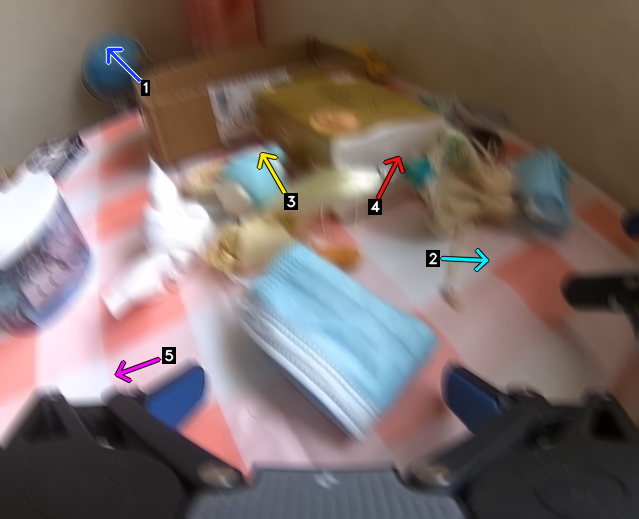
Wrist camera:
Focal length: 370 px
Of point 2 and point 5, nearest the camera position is point 5.
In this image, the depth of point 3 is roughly 231 millimeters.
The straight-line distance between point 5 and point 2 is 224 millimeters.
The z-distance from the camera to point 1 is 798 millimeters.
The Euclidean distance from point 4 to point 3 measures 89 millimeters.
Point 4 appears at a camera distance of 232 millimeters.
